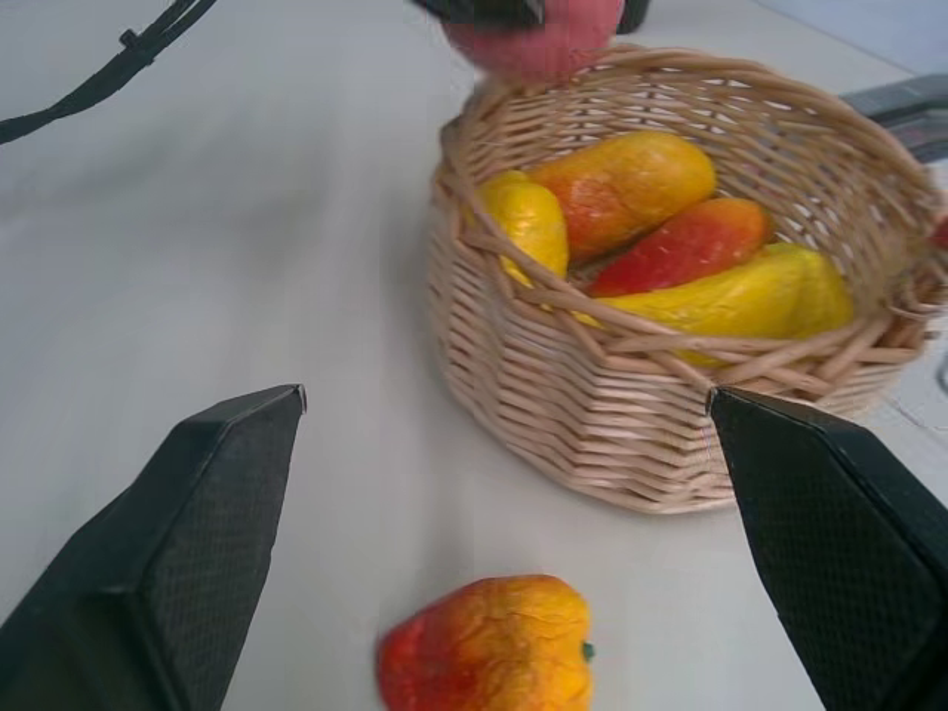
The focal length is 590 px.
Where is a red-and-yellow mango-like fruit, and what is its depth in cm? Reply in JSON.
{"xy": [489, 646], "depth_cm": 16.9}
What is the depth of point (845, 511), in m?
0.07
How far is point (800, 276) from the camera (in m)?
0.24
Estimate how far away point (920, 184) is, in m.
0.23
